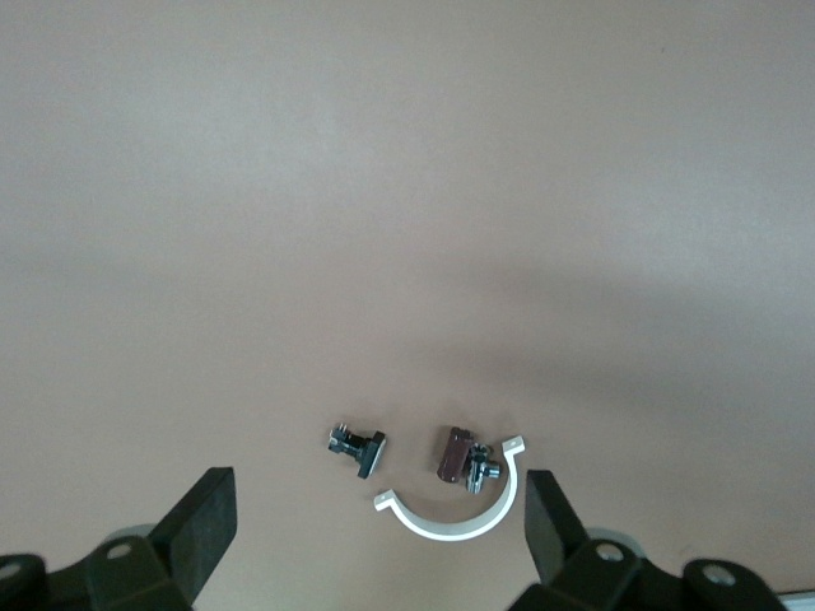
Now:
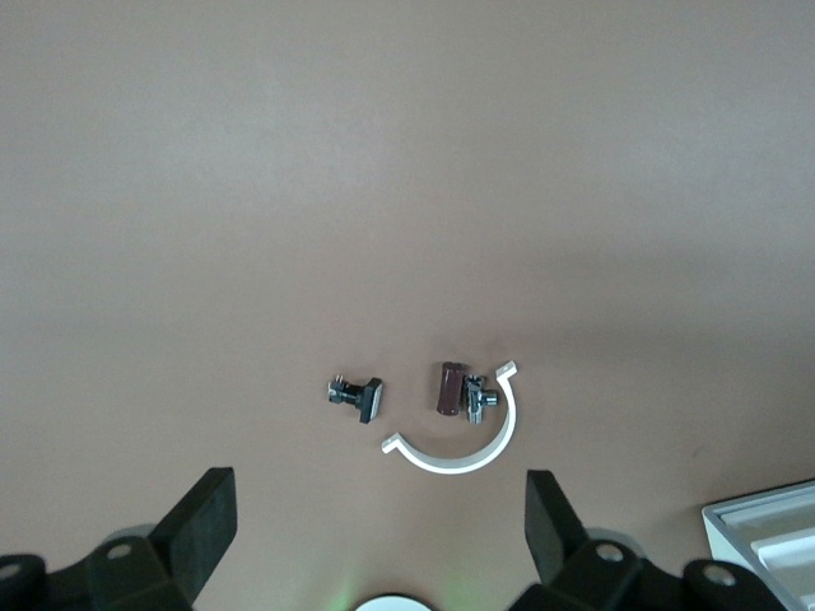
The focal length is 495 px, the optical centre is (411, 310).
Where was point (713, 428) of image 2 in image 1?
[705, 527]
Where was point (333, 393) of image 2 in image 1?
[334, 442]
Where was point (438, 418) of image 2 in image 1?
[437, 482]
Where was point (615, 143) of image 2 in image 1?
[656, 239]
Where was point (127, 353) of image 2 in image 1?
[122, 369]
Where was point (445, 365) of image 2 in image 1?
[453, 431]
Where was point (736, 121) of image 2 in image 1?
[773, 237]
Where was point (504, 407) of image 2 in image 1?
[505, 479]
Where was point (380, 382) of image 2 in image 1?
[383, 437]
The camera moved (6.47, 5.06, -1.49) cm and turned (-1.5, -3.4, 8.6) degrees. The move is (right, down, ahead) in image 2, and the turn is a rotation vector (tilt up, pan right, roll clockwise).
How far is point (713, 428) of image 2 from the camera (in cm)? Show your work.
Match in image 1: (705, 527)
Lens distortion: small
With the camera's turn undone = (705, 527) rotated by (1.5, 3.4, -8.6) degrees = (772, 470)
Disparity in x = 772 - 713 = 59 px
Pixels from centre = 772 - 411 = 361 px
Depth = (focal length * move right - pixels from centre * move ahead) / disparity = (495 * 6.47 - 361 * (-1.49)) / 59 = (3202.65 - (-537.89)) / 59 = 3740.54 / 59 = 63.4 cm
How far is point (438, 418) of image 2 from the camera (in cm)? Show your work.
Match in image 1: (437, 482)
Lens distortion: small
With the camera's turn undone = (437, 482) rotated by (1.5, 3.4, -8.6) degrees = (491, 461)
Disparity in x = 491 - 438 = 53 px
Pixels from centre = 491 - 411 = 80 px
Depth = (focal length * move right - pixels from centre * move ahead) / disparity = (495 * 6.47 - 80 * (-1.49)) / 53 = (3202.65 - (-119.2)) / 53 = 3321.85 / 53 = 62.7 cm
